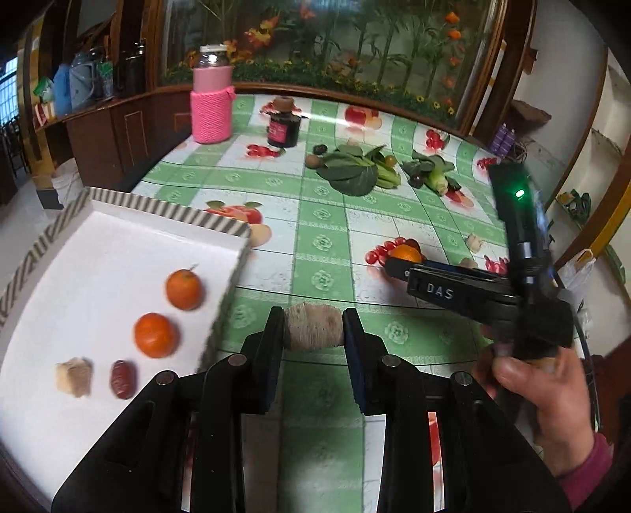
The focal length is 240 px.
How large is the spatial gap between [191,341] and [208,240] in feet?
0.328

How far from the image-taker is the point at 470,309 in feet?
0.389

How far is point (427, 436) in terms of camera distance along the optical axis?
0.044 m

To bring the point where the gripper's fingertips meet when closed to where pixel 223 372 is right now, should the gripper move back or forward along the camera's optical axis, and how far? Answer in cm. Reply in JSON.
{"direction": "back", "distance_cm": 6.1}

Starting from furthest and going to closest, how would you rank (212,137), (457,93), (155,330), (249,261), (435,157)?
(457,93), (435,157), (212,137), (249,261), (155,330)

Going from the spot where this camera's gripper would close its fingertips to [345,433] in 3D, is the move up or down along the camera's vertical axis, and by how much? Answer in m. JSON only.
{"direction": "down", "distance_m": 0.088}

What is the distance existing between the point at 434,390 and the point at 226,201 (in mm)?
282

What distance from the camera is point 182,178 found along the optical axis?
0.299 meters

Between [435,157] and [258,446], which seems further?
[435,157]

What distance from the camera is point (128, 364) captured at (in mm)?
129

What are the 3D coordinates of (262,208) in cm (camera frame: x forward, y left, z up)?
(28.1, 5.9, 5.9)

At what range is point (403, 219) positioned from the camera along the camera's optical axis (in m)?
0.321

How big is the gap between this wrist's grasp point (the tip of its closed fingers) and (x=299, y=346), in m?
0.029

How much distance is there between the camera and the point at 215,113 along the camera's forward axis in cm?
34.1

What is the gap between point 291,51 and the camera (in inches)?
34.96

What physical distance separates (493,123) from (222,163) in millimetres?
1693

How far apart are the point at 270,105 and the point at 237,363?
56.7cm

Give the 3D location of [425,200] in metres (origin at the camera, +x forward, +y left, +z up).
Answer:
(0.377, -0.193, 0.099)

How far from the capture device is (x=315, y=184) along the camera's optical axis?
1.108ft

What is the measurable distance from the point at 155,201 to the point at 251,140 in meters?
0.275

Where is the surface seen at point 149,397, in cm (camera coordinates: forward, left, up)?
(5.3, 5.0, -4.2)

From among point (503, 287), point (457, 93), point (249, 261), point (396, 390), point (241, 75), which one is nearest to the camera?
point (396, 390)

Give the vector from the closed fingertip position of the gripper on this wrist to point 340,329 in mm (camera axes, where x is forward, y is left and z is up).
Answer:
(-26, -13, 3)

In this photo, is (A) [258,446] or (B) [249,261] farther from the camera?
(B) [249,261]

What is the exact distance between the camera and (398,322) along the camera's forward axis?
0.209 m

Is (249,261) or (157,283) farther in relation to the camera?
(249,261)

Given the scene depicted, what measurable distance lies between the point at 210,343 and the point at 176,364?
0.125ft
